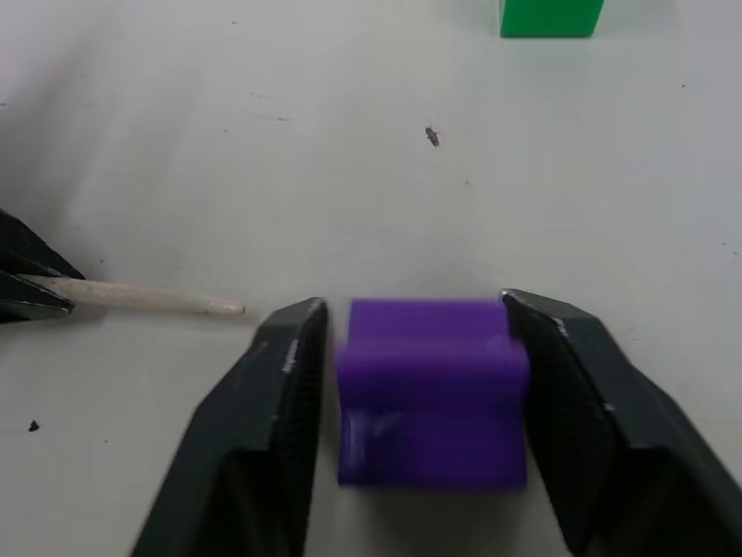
1. Width of the purple block greater than 6 centimetres? Yes or no?
No.
